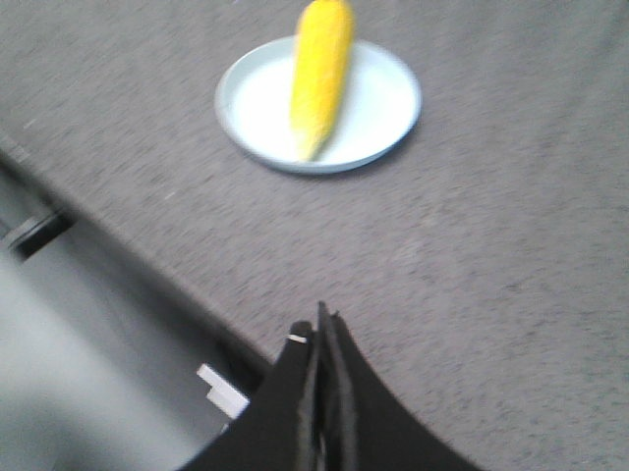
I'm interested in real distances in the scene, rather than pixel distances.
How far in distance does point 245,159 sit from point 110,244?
0.13m

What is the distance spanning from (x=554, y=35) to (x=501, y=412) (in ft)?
1.49

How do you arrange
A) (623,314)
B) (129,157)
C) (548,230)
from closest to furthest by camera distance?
(623,314) < (548,230) < (129,157)

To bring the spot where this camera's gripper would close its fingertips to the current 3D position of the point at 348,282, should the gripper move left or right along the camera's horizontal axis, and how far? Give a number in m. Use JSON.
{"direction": "right", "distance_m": 0.024}

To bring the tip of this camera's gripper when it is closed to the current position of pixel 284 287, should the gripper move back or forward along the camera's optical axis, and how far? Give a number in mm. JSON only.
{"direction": "forward", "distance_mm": 232}

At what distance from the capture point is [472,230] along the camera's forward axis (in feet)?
1.26

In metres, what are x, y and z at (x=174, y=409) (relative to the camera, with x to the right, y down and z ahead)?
(-0.316, 0.429, 1.126)

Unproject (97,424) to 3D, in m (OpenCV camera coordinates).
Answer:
(-0.482, 0.453, 1.103)

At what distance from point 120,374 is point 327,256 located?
39.20 inches

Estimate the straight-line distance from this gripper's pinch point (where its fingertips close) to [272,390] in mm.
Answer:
36

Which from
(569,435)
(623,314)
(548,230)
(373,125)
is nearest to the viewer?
(569,435)

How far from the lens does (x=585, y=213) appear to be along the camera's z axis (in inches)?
15.68

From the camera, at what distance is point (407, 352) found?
321mm

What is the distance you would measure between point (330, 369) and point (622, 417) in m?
0.30

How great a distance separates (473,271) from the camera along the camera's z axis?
0.36m

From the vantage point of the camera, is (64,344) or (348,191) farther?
(64,344)

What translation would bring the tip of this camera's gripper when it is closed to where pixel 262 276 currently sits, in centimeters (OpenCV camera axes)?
(-3.8, 0.6, 23.7)

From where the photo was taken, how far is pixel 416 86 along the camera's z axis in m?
0.50

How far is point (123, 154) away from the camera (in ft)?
1.39

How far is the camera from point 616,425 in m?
0.30

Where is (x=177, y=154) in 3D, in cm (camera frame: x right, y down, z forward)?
(-11.8, -6.1, 42.6)

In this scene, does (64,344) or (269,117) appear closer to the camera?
(269,117)

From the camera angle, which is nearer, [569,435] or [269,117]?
[569,435]

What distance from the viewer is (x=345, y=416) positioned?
7.4 cm

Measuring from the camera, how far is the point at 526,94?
493 millimetres

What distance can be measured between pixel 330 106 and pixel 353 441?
37.9 cm

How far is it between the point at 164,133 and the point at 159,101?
0.153ft
